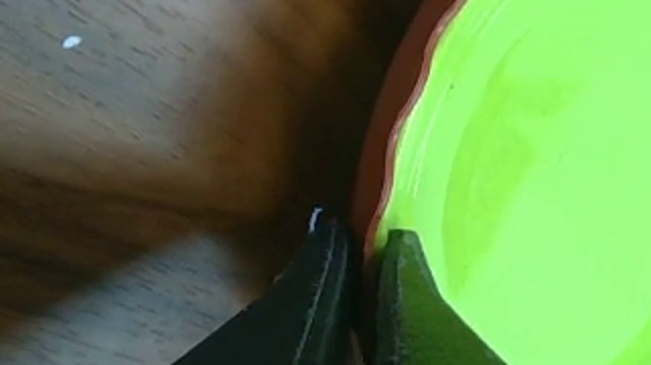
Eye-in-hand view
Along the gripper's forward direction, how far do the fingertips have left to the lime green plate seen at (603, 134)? 43 mm
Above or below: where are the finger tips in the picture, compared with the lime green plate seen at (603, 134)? Below
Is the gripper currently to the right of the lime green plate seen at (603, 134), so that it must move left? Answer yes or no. No
